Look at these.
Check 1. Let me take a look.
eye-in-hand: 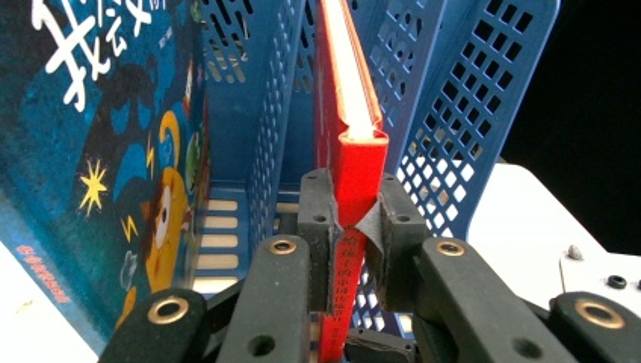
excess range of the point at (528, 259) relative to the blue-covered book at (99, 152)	0.314 meters
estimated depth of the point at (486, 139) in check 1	0.258 meters
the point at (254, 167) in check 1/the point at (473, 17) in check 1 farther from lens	The point at (254, 167) in check 1
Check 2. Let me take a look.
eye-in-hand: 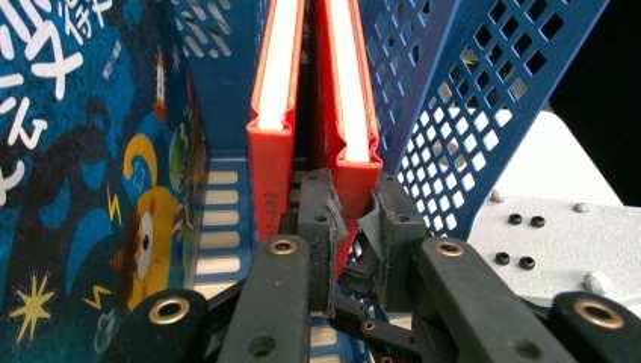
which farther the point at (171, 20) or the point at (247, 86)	The point at (247, 86)
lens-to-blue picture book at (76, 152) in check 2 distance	0.115 meters
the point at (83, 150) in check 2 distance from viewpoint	0.120 meters
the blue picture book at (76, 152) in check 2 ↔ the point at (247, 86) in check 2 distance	0.185 meters
